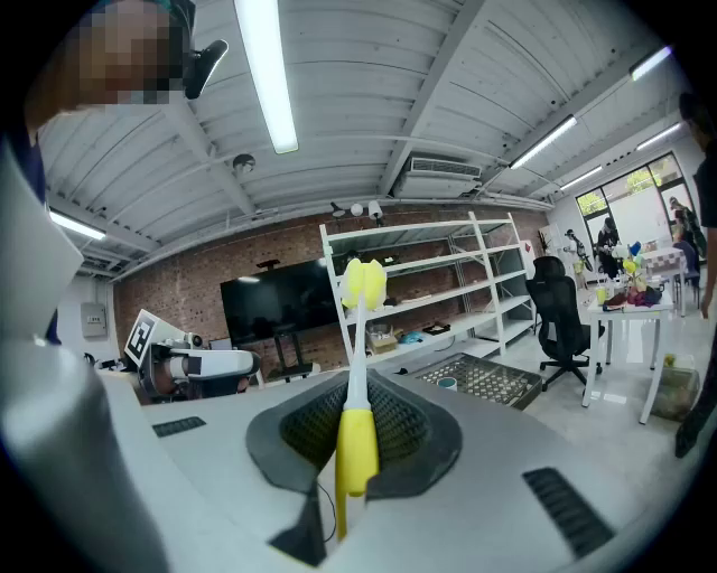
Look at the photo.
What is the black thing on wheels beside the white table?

An office chair.

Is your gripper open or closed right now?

It is closed around something.

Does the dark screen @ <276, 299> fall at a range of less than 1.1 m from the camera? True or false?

false

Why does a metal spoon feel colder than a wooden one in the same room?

Metal conducts heat away from your hand faster than wood does.

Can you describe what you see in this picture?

My gripper is holding a yellow and white tool in a bright workshop-like room with white shelves, a large dark screen against a brick wall, an office chair and a cluttered white table.

